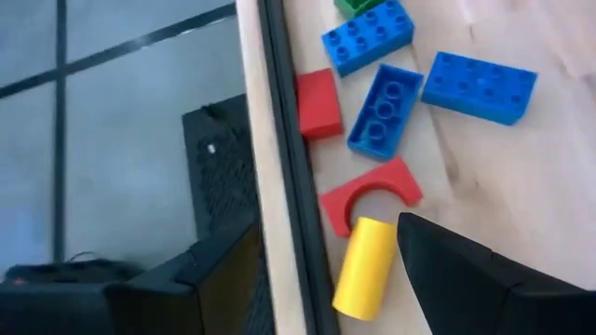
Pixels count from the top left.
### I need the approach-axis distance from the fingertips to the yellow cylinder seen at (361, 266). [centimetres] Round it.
6 centimetres.

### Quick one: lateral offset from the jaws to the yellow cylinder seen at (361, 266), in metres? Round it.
0.03 metres to the right.

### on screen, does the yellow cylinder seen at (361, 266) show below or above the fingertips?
Below.

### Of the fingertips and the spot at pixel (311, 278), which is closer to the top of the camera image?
The fingertips.

